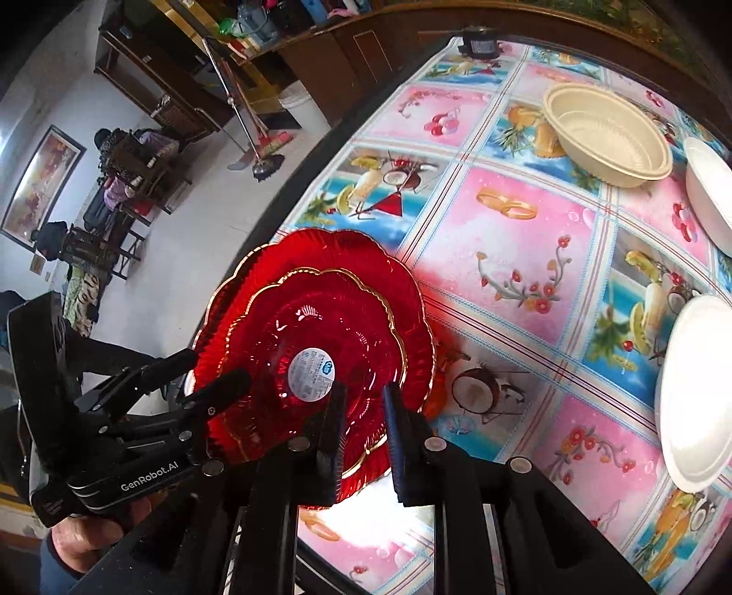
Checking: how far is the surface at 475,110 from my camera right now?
roughly 24.7 centimeters
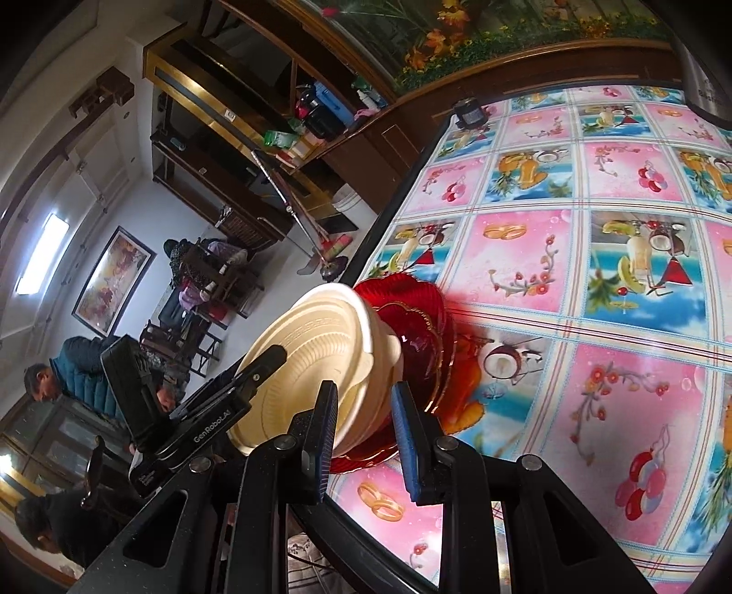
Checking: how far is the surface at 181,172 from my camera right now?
roughly 344.2 centimeters
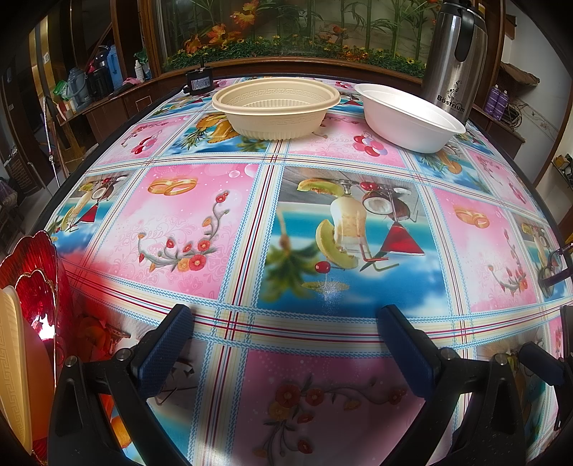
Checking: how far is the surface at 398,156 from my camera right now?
roughly 21.1 centimeters
